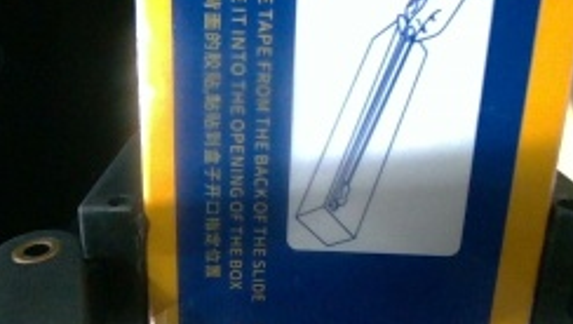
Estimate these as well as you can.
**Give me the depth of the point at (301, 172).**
7.3 centimetres

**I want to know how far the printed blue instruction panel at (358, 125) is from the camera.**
7.1 centimetres

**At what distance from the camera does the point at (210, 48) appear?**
6.8 centimetres

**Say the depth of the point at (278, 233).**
7.5 centimetres

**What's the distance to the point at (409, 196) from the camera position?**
7.4 centimetres

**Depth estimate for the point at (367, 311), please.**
7.9 centimetres

